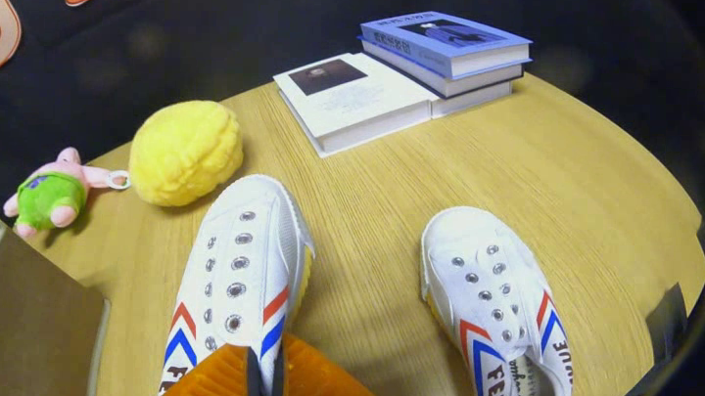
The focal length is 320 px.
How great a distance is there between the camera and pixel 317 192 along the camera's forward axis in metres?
0.346

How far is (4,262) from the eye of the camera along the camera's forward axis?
0.445ft

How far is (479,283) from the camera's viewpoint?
0.643 ft

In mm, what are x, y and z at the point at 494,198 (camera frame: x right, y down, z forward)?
(145, -1, 303)

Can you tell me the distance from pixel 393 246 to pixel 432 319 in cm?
8.3

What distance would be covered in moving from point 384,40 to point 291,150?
0.257 metres

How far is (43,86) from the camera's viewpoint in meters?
0.436

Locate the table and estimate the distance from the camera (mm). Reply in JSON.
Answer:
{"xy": [405, 180], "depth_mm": 340}

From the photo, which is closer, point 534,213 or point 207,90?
point 534,213

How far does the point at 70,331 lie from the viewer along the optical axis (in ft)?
0.614

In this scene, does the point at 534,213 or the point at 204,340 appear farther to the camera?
the point at 534,213

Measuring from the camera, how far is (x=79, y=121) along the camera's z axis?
53.7 centimetres

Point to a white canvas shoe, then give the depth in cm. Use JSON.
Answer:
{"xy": [240, 264], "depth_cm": 15.1}

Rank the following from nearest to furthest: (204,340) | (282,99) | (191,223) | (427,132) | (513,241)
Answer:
1. (204,340)
2. (513,241)
3. (191,223)
4. (427,132)
5. (282,99)

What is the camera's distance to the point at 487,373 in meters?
0.146

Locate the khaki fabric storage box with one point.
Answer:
(9, 347)

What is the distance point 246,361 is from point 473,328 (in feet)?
0.437

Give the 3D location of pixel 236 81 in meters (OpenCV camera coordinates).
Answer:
(-0.240, -0.298, 0.631)

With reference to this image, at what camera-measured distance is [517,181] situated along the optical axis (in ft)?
1.028

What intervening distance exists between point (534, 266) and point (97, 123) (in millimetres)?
846

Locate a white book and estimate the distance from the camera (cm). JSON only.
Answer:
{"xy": [354, 99], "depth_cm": 41.5}

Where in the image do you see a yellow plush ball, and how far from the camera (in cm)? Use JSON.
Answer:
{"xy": [184, 152], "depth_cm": 30.4}
